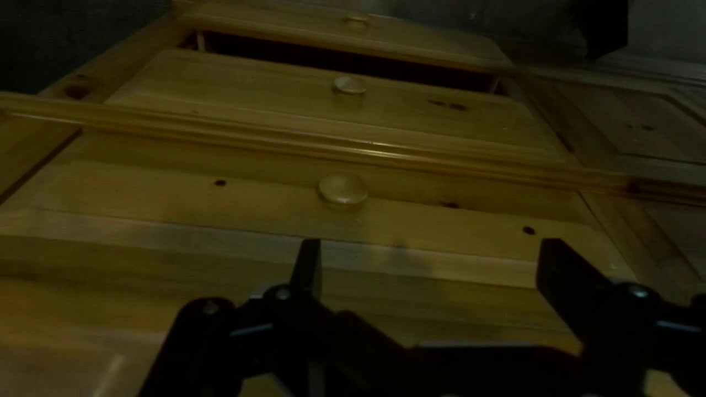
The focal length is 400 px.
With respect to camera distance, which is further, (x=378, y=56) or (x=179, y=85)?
(x=378, y=56)

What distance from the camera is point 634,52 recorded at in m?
0.921

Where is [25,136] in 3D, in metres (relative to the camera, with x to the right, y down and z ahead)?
(-0.303, -0.059, 0.372)

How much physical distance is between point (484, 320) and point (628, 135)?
1.577 ft

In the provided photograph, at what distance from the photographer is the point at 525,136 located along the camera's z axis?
1.674 ft

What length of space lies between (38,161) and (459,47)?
593 millimetres

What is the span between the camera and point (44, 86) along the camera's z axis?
3.188 ft

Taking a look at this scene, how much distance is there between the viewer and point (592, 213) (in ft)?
1.375

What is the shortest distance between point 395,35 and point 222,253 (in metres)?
0.518

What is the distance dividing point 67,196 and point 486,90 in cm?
59.8

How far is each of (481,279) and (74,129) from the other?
0.400 m

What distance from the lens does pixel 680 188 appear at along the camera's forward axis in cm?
47.0

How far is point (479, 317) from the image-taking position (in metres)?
0.285

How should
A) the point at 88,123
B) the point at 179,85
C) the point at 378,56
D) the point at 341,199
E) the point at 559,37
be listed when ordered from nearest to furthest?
the point at 341,199
the point at 88,123
the point at 179,85
the point at 378,56
the point at 559,37

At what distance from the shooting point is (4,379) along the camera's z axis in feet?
0.654

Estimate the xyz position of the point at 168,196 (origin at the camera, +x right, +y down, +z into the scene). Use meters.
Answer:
(-0.156, -0.004, 0.338)

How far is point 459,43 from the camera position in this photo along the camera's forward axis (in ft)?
2.289

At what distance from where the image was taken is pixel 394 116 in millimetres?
496

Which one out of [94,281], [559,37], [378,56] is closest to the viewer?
[94,281]

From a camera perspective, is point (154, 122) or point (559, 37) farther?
point (559, 37)

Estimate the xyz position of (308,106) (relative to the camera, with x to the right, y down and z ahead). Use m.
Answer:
(-0.056, -0.112, 0.482)

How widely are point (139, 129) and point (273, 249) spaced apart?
0.689 feet

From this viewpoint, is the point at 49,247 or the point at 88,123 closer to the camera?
the point at 49,247
